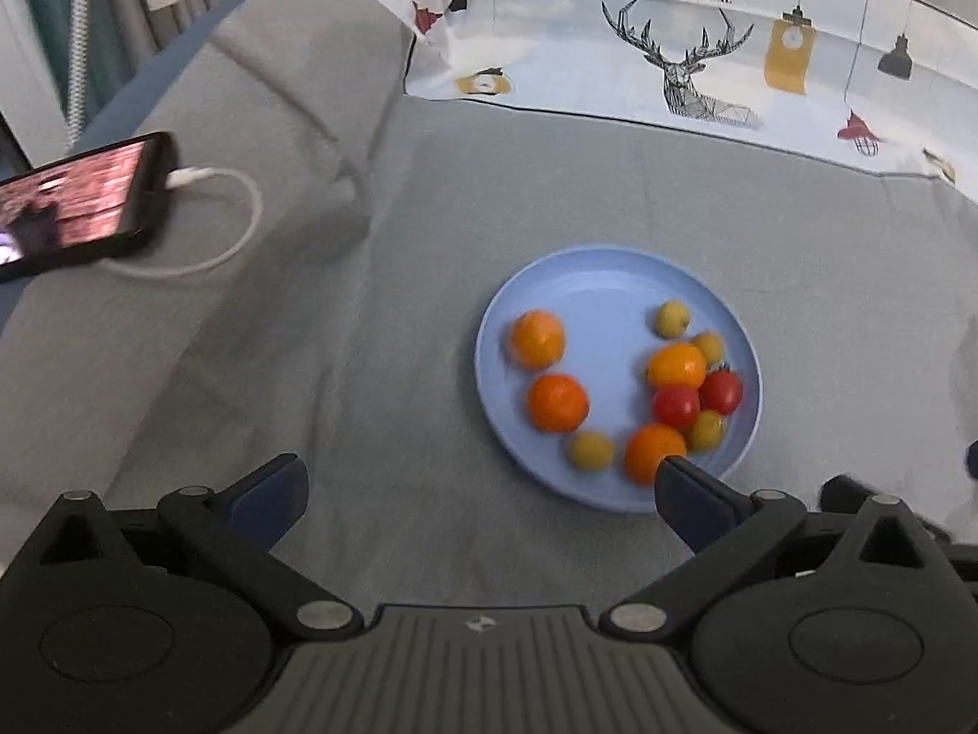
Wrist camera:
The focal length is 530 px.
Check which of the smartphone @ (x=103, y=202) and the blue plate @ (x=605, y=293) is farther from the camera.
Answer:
The blue plate is further away.
